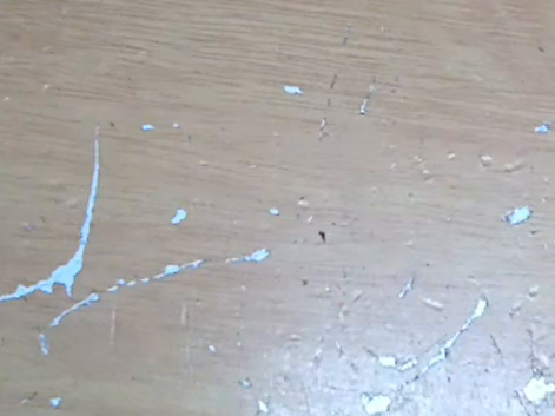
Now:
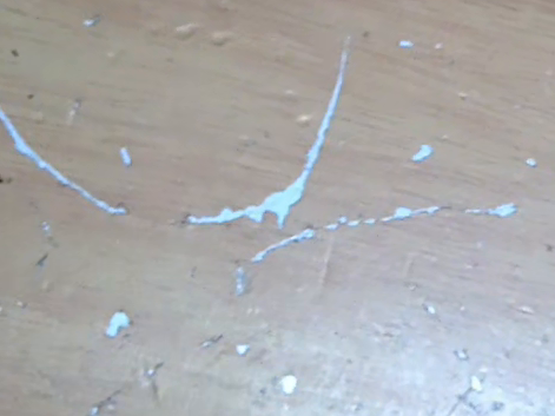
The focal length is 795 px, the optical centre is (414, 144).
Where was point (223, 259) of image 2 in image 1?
[26, 328]
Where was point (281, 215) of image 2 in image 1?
[68, 284]
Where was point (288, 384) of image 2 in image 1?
out of view
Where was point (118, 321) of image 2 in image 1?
out of view
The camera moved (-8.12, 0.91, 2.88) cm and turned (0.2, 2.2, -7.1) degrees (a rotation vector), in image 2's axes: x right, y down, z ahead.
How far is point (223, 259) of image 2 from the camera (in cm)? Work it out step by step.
Match in image 1: (26, 328)
Lens distortion: small, but non-square pixels can throw off triangulation
Depth ≈ 20.2 cm
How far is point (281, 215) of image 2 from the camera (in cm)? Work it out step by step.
Match in image 1: (68, 284)
Lens distortion: small, but non-square pixels can throw off triangulation
Depth ≈ 20.0 cm
